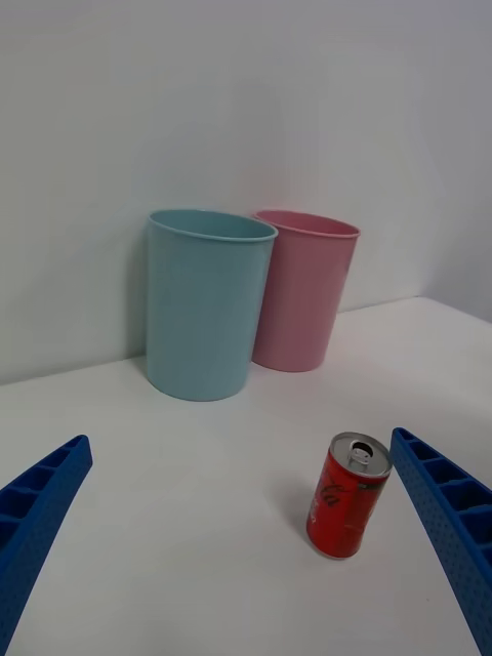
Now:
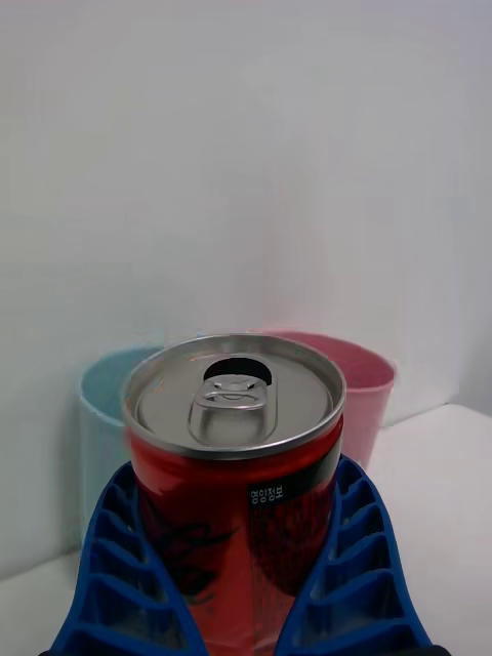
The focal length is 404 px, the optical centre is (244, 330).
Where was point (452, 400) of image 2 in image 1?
[421, 294]
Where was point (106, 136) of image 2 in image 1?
[161, 46]
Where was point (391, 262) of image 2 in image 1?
[368, 163]
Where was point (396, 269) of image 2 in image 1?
[373, 169]
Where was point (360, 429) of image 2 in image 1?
[333, 267]
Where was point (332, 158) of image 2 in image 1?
[322, 70]
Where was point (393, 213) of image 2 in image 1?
[371, 120]
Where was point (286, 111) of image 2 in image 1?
[287, 29]
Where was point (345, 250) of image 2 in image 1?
[331, 148]
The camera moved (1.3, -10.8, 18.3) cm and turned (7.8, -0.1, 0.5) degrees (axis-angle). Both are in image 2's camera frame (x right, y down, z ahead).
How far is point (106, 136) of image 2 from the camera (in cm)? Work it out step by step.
Same point in image 1: (161, 46)
Lens distortion: small
With the camera's turn undone = (161, 46) rotated by (-7.8, 0.1, -0.5) degrees = (166, 122)
Disparity in x = 166 - 106 = 60 px
Pixels from centre = 166 - 244 = -78 px
Depth = (focal length * move right - pixels from centre * move ahead) / disparity = (404 * 1.3 - (-78) * 18.3) / 60 = (525.2 - (-1427.4)) / 60 = 1952.6 / 60 = 32.5 cm
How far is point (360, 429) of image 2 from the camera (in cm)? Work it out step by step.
Same point in image 1: (333, 267)
Lens distortion: small
With the camera's turn undone = (333, 267) rotated by (-7.8, 0.1, -0.5) degrees = (332, 322)
Disparity in y = 322 - 429 = -107 px
Pixels from centre = 322 - 330 = -8 px
Depth = (focal length * move down - pixels from centre * move ahead) / disparity = (404 * (-10.8) - (-8) * 18.3) / (-107) = (-4363.2 - (-146.4)) / (-107) = -4216.8 / (-107) = 39.4 cm
